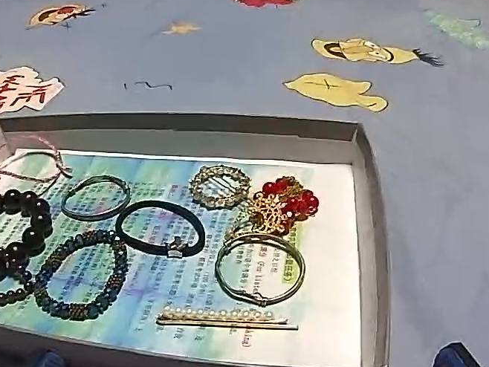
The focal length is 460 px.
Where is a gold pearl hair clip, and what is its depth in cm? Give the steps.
Location: (174, 314)
Edge pixels: (158, 315), (287, 320)
Span in the image = √((287 − 158)² + (320 − 315)²) = 129 px
Actual span ≈ 6.4 cm
Distance from the camera = focal length × actual span ÷ span in the image = 460 × 6.4 ÷ 129 = 22.8 cm
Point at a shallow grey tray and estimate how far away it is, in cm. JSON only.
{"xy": [206, 136], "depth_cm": 32.0}
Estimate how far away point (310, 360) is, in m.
0.201
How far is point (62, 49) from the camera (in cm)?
52.6
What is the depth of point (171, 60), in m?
0.480
